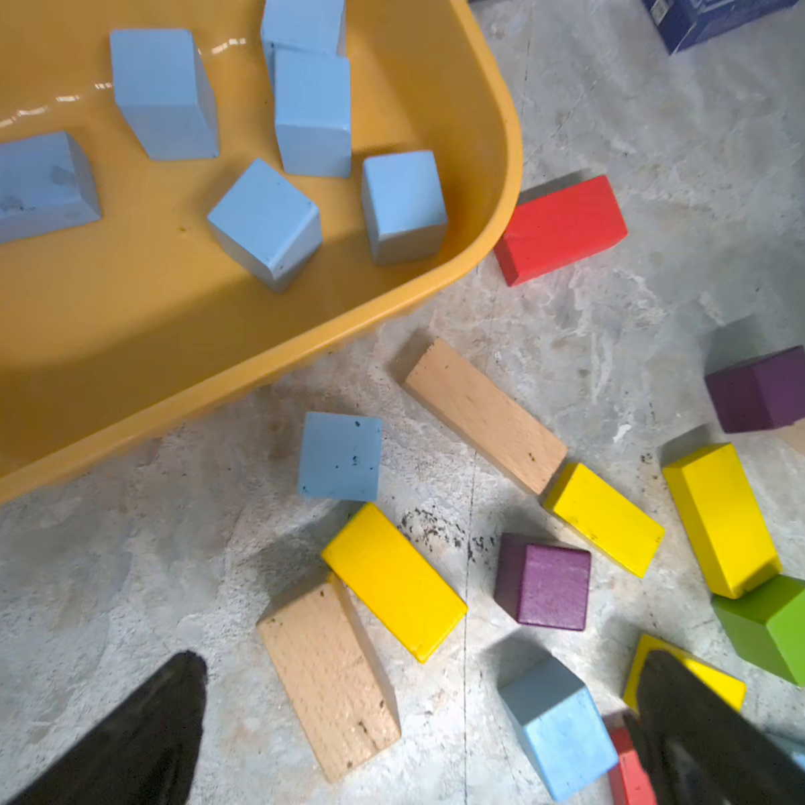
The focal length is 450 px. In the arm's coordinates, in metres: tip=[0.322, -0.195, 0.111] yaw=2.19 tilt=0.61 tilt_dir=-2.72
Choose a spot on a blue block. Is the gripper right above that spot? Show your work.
Blue block: at (10, 191)
Going straight down, the gripper lands at: (391, 573)
Gap right in the image: about -0.149 m
Gap up in the image: about 0.138 m
Image right, in the arm's axes = (cos(yaw), sin(yaw)) = (cos(2.19), sin(2.19)) = (-0.580, 0.814)
Image up, in the arm's axes = (-sin(yaw), cos(yaw)) = (-0.814, -0.580)
Move = gap right * image right + gap up * image up = -0.149 * (-0.580, 0.814) + 0.138 * (-0.814, -0.580) = (-0.026, -0.201) m
Goal = tip + move = (0.322, -0.195) + (-0.026, -0.201) = (0.296, -0.396) m
Distance to move = sqrt((-0.026)^2 + (-0.201)^2) = 0.203 m
Lined up (within 0.02 m)? 0.203 >= 0.02, so no
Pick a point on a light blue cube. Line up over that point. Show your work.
Light blue cube: at (404, 208)
Going straight down, the gripper lands at: (391, 573)
Gap right in the image: about 0.002 m
Gap up in the image: about 0.136 m
Image right, in the arm's axes = (cos(yaw), sin(yaw)) = (cos(2.19), sin(2.19)) = (-0.580, 0.814)
Image up, in the arm's axes = (-sin(yaw), cos(yaw)) = (-0.814, -0.580)
Move = gap right * image right + gap up * image up = 0.002 * (-0.580, 0.814) + 0.136 * (-0.814, -0.580) = (-0.112, -0.077) m
Goal = tip + move = (0.322, -0.195) + (-0.112, -0.077) = (0.210, -0.272) m
Distance to move = sqrt((-0.112)^2 + (-0.077)^2) = 0.136 m
Lined up before moving (within 0.02 m)? 0.136 >= 0.02, so no
